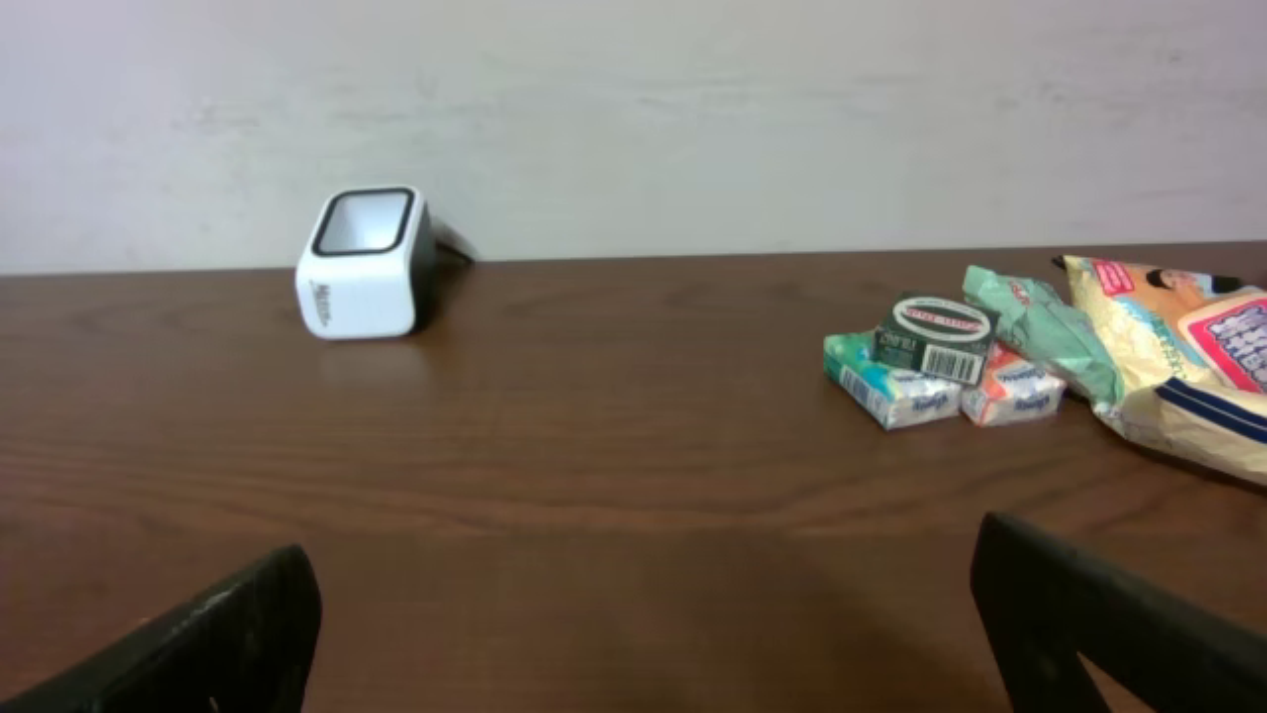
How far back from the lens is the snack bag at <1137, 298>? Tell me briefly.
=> The camera sees the snack bag at <1137, 298> at a depth of 0.399 m.
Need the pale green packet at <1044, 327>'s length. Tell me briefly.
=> At full length, the pale green packet at <1044, 327> measures close to 0.119 m.
